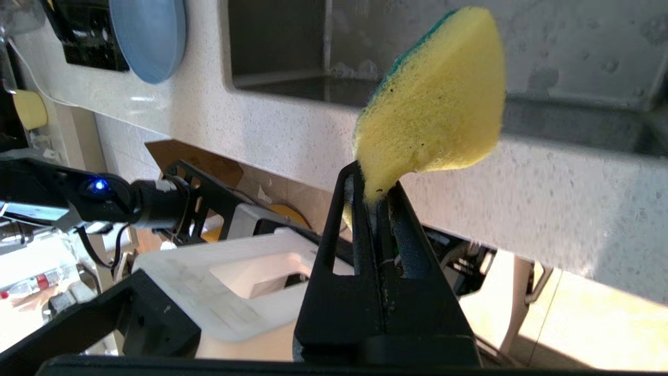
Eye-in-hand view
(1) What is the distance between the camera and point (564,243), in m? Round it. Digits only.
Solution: 0.27
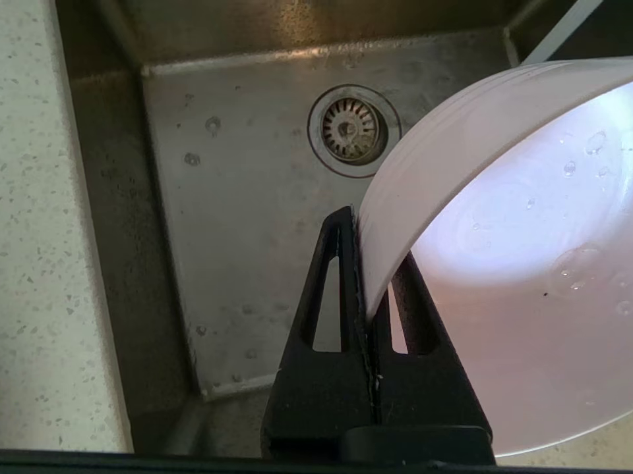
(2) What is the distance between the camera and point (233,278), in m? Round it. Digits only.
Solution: 0.48
